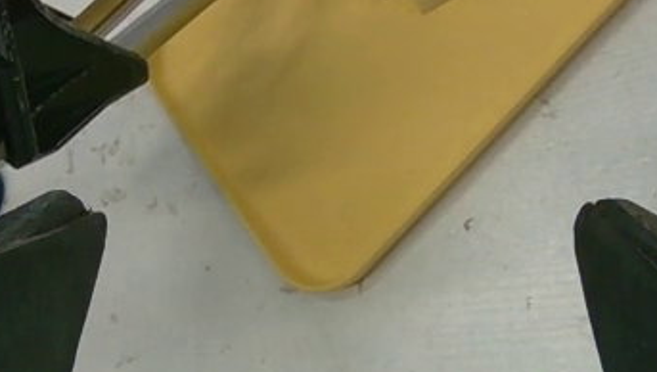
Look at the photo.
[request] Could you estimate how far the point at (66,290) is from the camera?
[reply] 14 cm
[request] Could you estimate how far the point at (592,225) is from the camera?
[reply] 14 cm
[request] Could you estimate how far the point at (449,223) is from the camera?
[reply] 39 cm
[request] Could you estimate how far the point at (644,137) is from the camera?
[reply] 35 cm
